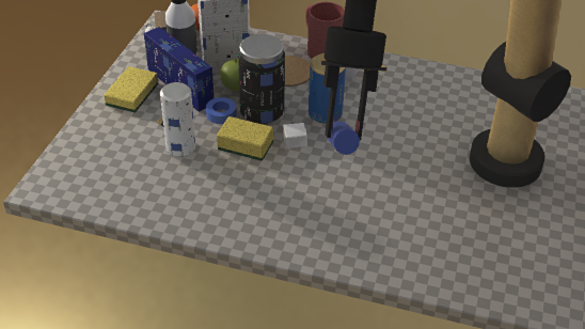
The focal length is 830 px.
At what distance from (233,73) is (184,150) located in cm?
20.6

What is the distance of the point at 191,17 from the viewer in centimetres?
164.6

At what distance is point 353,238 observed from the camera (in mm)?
1366

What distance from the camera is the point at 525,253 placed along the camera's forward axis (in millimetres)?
1347

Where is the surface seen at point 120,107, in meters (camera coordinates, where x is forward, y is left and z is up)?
(1.596, 0.329, 0.109)

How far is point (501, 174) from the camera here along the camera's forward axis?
143.8 cm

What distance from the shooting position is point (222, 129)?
59.19 inches

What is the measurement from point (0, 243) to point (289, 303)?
869mm

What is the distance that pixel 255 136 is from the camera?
4.895 feet

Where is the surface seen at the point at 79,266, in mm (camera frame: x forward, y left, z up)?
(2394, 605, -289)

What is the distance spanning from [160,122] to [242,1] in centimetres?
27.8

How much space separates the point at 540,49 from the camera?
1.28 metres

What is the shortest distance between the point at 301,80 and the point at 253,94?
0.18m

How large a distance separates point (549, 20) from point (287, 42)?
66.8 cm

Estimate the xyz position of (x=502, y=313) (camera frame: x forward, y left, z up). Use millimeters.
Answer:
(1260, -316, -224)

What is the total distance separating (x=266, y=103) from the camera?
5.035 ft

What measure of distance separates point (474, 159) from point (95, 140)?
0.69 metres

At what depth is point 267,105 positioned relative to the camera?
5.048 ft
